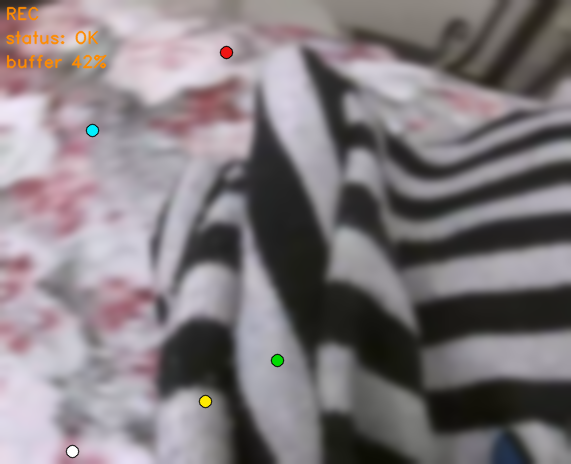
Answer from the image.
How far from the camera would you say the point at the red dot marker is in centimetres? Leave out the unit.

33.6

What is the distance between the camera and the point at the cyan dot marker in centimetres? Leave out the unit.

26.7

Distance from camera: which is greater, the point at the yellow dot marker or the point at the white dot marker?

point at the white dot marker

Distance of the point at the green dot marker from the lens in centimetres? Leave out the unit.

7.7

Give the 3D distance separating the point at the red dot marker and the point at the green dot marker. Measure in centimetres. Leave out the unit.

31.3

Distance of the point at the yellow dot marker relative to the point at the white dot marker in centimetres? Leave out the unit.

14.9

